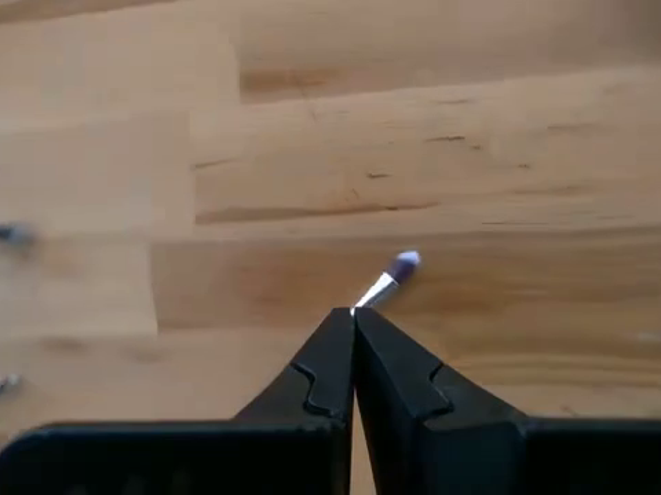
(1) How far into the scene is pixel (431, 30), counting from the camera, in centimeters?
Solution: 17.2 centimeters from the camera.
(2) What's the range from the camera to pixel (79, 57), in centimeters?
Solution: Somewhere near 18.0 centimeters.
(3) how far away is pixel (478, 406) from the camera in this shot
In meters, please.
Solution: Somewhere near 0.062 meters.
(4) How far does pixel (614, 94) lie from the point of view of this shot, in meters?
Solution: 0.169 meters, roughly.
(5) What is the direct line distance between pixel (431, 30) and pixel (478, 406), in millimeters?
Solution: About 153 millimeters apart.
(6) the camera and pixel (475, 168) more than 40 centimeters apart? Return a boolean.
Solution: false
